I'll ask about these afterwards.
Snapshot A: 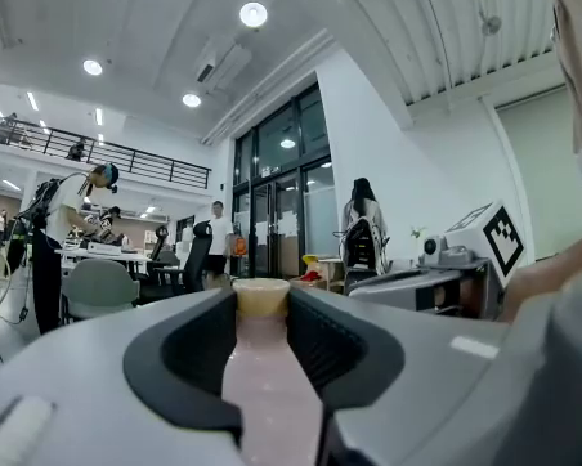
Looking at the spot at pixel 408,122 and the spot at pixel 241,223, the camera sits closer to the spot at pixel 408,122.
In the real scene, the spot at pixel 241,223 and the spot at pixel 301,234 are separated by 6.9 feet, point to point.
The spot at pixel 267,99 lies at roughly 14.4 feet from the camera.
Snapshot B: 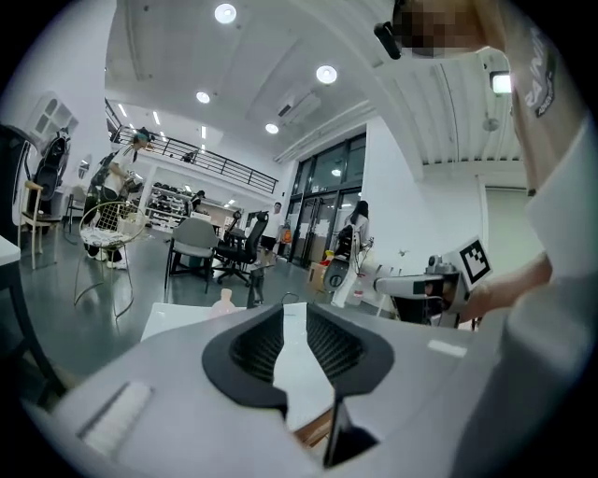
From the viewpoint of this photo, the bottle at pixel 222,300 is 1.2 feet away.
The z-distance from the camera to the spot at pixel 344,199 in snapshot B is 13.4 feet.
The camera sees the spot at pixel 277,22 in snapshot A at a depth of 9.0 feet.
